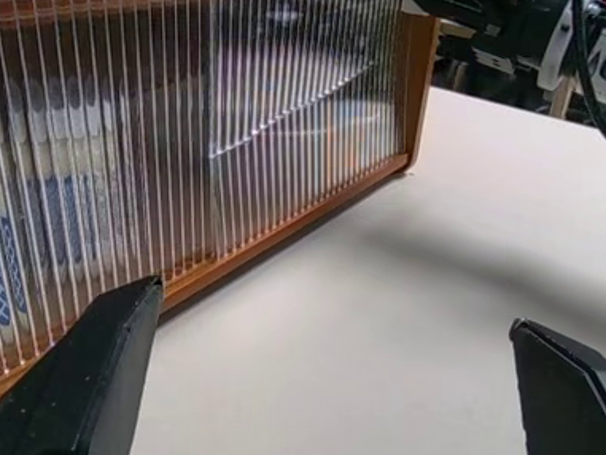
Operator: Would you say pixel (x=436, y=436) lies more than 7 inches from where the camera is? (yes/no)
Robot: Yes
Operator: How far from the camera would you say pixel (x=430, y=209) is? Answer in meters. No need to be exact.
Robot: 0.45
